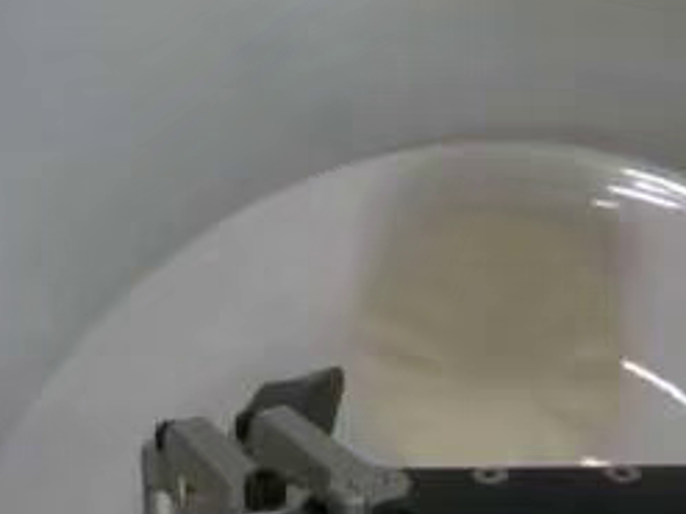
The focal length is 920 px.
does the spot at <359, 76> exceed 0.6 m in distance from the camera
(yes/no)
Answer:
no
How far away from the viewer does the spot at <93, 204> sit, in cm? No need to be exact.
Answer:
30 cm
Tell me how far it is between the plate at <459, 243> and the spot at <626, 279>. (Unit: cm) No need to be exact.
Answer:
5 cm
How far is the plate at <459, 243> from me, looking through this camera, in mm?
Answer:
275 mm
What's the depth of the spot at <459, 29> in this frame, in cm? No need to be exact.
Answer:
29 cm
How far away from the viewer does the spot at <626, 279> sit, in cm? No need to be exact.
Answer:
27 cm
